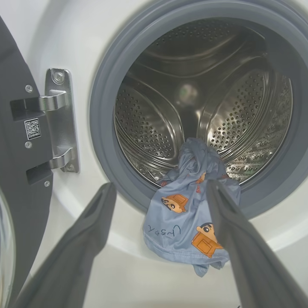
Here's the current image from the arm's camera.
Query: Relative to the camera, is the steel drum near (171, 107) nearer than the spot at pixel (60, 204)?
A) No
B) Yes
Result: A
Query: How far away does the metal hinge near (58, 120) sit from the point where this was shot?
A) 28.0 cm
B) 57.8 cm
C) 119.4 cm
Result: A
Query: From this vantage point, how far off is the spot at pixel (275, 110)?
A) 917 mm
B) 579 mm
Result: B
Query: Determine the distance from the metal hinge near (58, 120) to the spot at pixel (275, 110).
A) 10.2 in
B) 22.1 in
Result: B
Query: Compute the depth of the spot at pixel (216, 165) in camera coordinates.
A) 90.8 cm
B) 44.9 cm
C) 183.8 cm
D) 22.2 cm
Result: B
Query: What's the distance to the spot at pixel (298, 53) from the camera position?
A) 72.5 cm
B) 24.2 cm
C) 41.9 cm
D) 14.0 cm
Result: B
